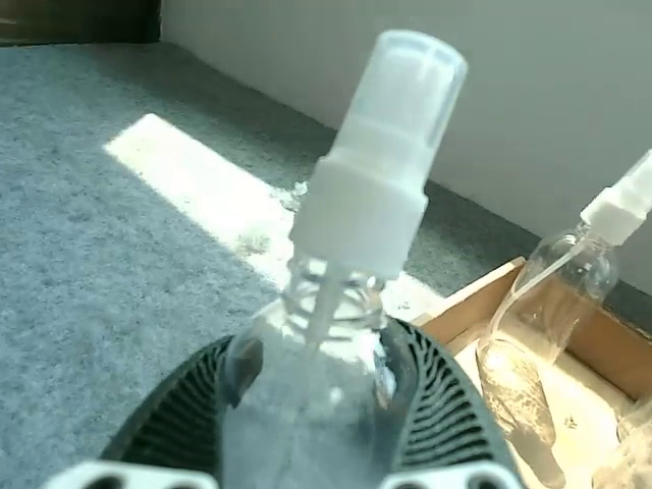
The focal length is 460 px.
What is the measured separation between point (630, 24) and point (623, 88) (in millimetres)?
46

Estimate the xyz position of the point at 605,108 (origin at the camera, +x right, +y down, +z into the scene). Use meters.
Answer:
(0.219, -0.111, 0.375)

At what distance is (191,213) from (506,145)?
0.292 metres

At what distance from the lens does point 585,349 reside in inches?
11.90

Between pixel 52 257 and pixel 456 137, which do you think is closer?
pixel 52 257

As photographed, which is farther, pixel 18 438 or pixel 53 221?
pixel 53 221

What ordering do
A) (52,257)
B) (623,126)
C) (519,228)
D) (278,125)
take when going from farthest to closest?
(278,125)
(519,228)
(623,126)
(52,257)

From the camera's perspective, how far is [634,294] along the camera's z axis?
394mm

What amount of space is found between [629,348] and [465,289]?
4.36 inches

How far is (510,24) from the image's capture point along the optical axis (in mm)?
395

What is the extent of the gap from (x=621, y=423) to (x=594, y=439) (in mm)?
25

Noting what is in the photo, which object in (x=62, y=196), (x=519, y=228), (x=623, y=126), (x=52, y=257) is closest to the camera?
(x=52, y=257)

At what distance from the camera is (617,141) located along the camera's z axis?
0.378 metres

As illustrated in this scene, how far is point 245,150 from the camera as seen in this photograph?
45.0 centimetres

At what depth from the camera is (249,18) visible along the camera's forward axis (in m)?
0.570

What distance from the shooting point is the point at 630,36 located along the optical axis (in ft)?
1.140

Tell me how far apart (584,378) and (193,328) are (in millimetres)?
243

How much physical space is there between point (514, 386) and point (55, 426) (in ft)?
0.783

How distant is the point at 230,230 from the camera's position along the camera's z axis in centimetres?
33.7

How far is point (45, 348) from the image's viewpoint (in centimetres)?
22.4

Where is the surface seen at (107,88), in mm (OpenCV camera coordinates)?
(-250, -171, 501)

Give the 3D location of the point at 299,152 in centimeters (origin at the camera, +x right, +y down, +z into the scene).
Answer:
(-4.0, -9.6, 47.4)

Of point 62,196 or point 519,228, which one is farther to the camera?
point 519,228
